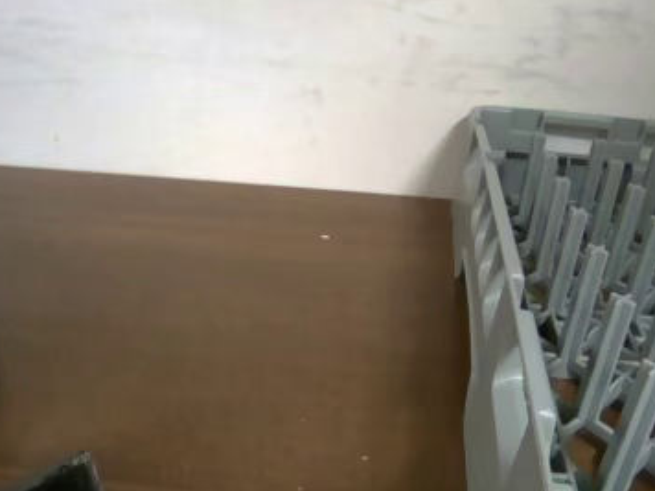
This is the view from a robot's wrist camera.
- Can you tell how far the spot at pixel [57, 427] is from the camera in m? Digits only.
= 0.34
- The spot at pixel [376, 302] — depth in m? Digits only.
= 0.45
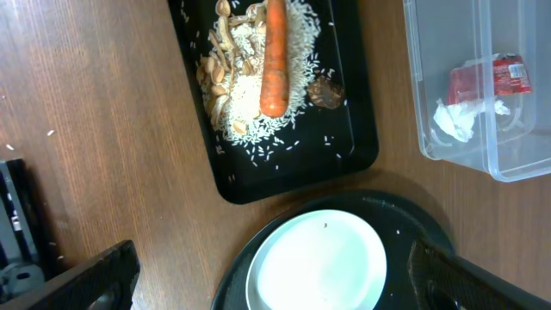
- Can you tell how far the spot at pixel [418, 170] is from the camera in m? Digits only.
= 0.38
- The spot at pixel [380, 222] — depth in m? Digits only.
= 0.38
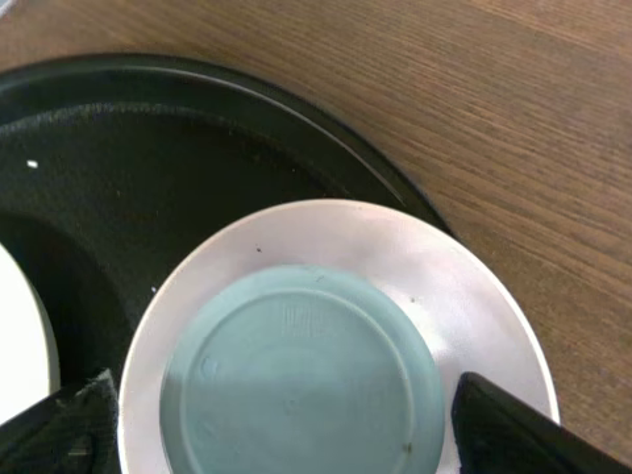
- Can you tell how far the spot at pixel [506, 345] is from the camera in m? Digits only.
= 0.12
- The spot at pixel [78, 96] — depth in m? Digits only.
= 0.21
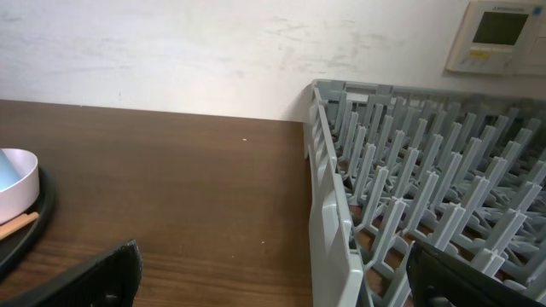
- Can you tell how far the spot at pixel [416, 273] is from the camera in m? Digits only.
= 0.09
- The spot at pixel [117, 272] — depth in m? Digits only.
= 0.08
